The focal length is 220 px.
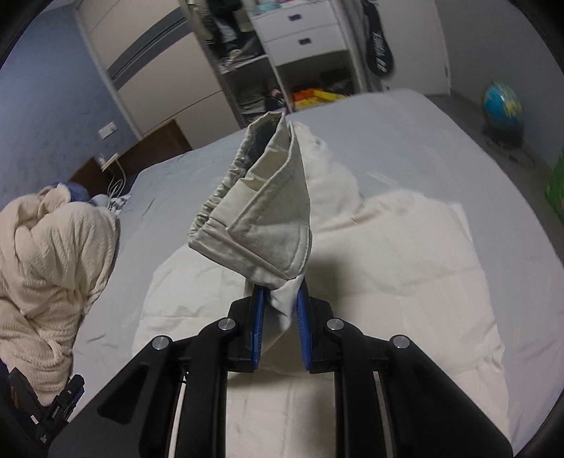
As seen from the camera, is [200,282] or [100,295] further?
[100,295]

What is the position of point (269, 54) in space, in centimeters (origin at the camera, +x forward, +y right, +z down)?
(106.7, -7.4, -113.4)

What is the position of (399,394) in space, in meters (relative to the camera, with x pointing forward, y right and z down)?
(0.044, 0.036, 0.051)

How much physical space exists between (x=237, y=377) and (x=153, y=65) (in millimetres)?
1842

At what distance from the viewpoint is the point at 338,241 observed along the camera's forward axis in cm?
27.8

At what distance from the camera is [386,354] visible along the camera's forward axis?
0.204ft

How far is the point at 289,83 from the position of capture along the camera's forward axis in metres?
1.45

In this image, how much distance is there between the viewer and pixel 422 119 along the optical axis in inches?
19.20

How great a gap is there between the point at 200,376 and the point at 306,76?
6.580 feet

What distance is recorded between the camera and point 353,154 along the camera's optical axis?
0.48m

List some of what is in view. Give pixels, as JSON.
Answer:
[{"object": "globe", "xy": [502, 106]}, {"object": "cuff", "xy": [261, 215]}]

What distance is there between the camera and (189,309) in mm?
282

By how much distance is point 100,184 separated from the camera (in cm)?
109.5

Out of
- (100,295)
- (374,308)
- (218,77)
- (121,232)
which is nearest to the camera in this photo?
(374,308)

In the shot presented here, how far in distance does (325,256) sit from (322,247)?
0.051ft

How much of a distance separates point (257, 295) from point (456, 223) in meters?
0.28

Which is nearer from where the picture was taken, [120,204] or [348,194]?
[348,194]

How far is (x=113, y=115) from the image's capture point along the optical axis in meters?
1.23
